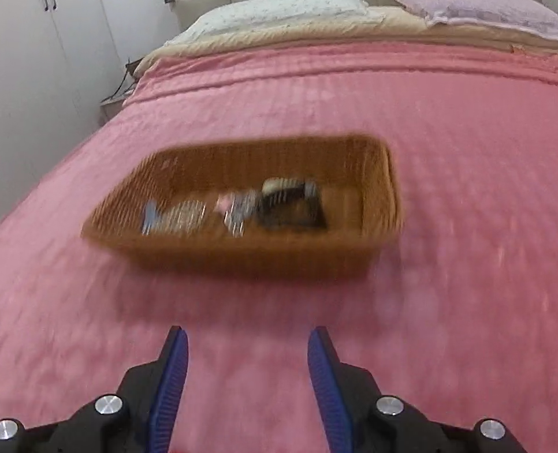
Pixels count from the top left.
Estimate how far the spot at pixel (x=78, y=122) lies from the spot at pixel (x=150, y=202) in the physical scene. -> 1506 millimeters
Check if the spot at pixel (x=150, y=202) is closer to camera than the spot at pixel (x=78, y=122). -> yes
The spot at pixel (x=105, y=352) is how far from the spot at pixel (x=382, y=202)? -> 269 millimeters
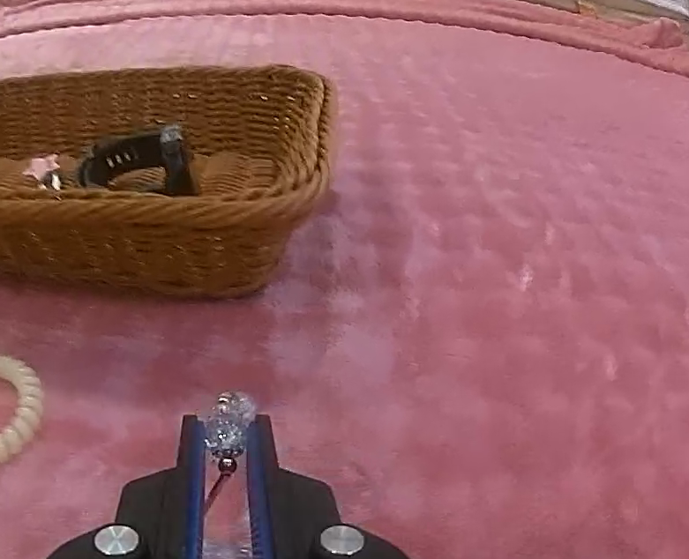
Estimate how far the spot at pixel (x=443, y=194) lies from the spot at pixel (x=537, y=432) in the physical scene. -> 179 millimeters
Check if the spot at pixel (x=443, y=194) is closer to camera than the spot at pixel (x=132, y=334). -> no
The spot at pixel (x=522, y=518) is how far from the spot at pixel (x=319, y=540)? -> 114 millimeters
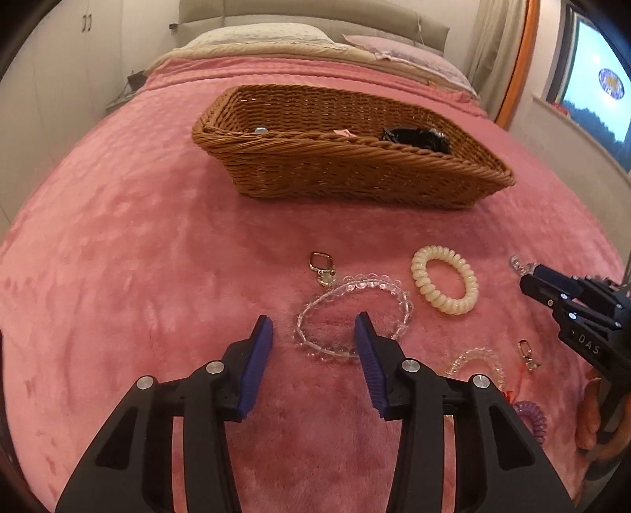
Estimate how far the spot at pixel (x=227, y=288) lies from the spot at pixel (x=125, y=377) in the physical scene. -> 80 millimeters
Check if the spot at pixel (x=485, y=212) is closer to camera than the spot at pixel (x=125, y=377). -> no
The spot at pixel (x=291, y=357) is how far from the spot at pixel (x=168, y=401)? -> 63 millimeters
